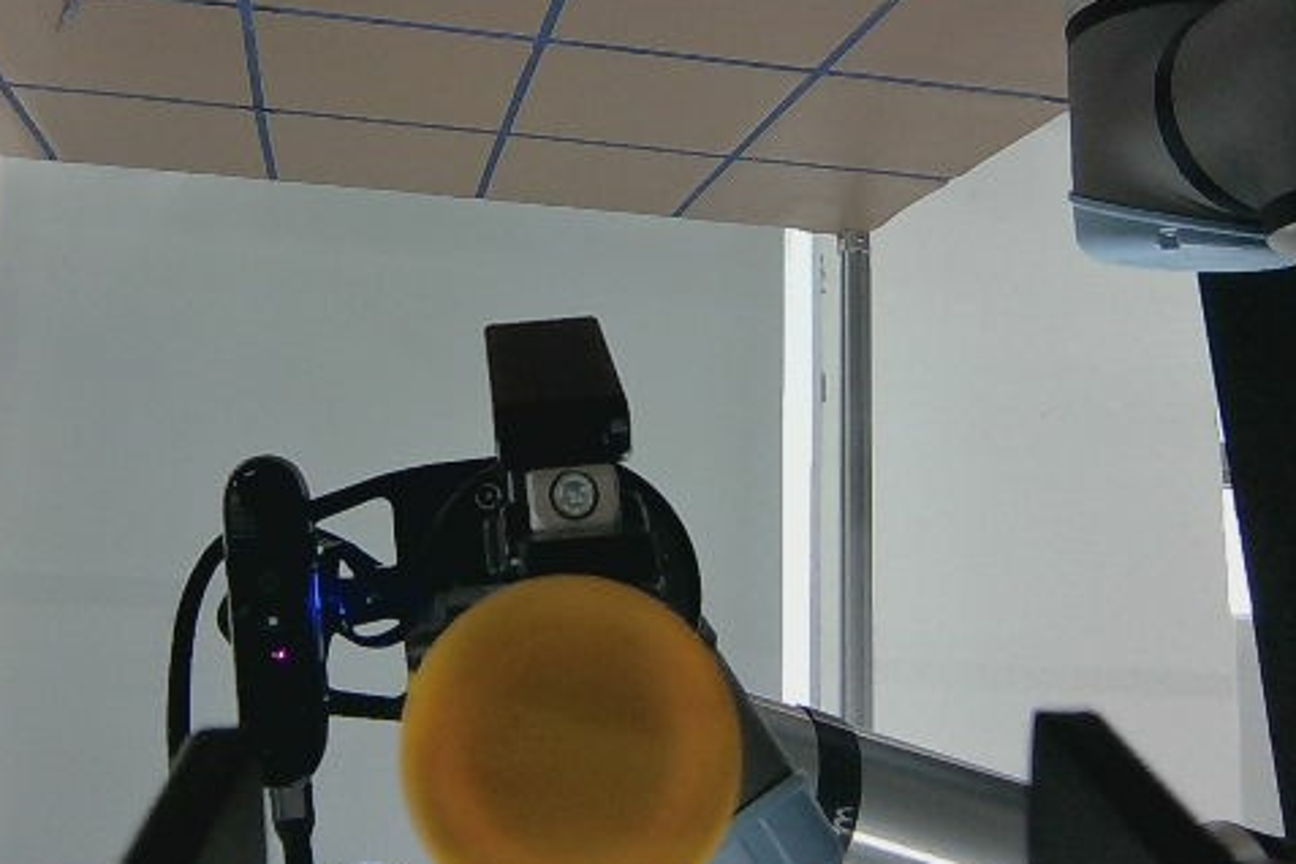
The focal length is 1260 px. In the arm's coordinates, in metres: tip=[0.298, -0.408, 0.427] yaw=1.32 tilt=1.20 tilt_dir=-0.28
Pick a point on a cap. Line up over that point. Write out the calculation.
Cap: at (571, 753)
Where the gripper would land: above the image
Error right in the image ~ -0.008 m
Error up in the image ~ -0.001 m
Image right, in the arm's axes = (cos(yaw), sin(yaw)) = (cos(1.32), sin(1.32)) = (0.248, 0.969)
Image up, in the arm's axes = (-sin(yaw), cos(yaw)) = (-0.969, 0.248)
Move = error right * image right + error up * image up = -0.008 * (0.248, 0.969) + (-0.001) * (-0.969, 0.248) = (-0.001, -0.008) m
New position = tip + move = (0.298, -0.408) + (-0.001, -0.008) = (0.297, -0.416) m
Distance to move = sqrt((-0.001)**2 + (-0.008)**2) = 0.008 m
Already lined up (within 0.02 m)? 0.008 < 0.02, so yes
